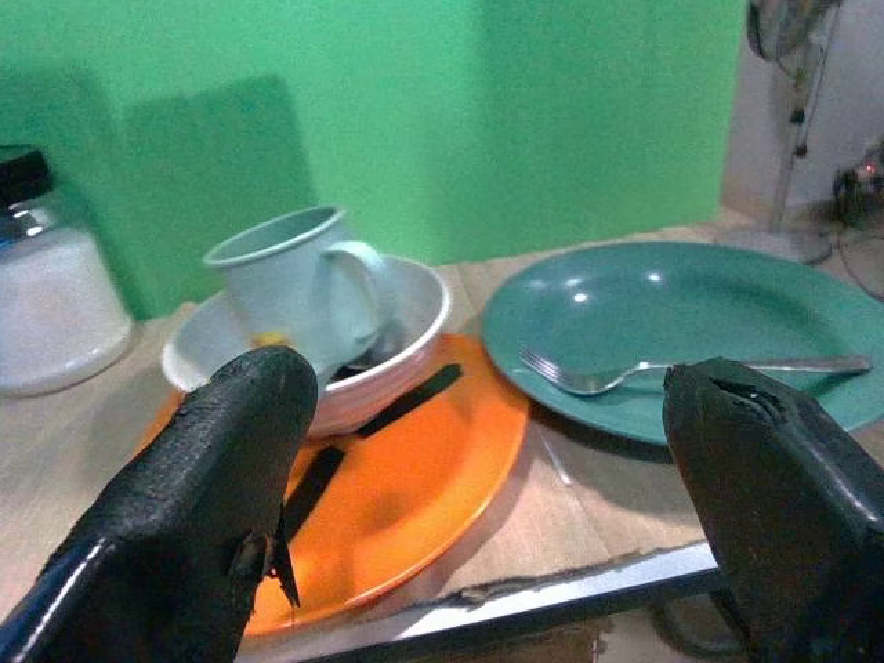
**What translation vector, in inches, points from the camera to the pale green mug? Axes: x right, y forward, z up.**
-2.9, 11.7, 1.0

